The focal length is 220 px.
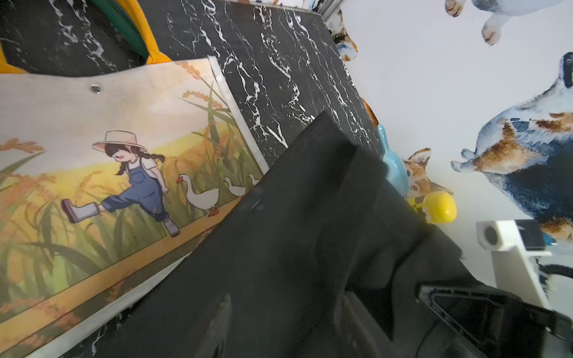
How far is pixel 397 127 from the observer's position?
662mm

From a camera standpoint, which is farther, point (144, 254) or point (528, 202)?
point (528, 202)

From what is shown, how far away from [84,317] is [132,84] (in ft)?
0.797

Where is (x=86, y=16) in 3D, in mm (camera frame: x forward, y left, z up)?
(297, 267, 204)

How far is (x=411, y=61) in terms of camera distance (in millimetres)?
583

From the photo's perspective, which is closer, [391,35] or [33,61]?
[33,61]

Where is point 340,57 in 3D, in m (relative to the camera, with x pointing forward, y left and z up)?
(0.653, -0.160, 0.336)

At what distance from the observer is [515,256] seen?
0.752 ft

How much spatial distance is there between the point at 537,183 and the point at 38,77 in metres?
0.863

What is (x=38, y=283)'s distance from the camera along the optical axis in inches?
7.69

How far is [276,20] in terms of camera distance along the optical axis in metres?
0.528

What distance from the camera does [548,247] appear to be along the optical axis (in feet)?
0.768

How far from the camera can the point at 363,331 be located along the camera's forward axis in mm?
72

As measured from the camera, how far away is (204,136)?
0.320 m

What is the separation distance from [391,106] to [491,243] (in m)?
0.494

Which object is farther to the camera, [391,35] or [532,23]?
[391,35]

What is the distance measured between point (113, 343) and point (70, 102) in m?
0.281
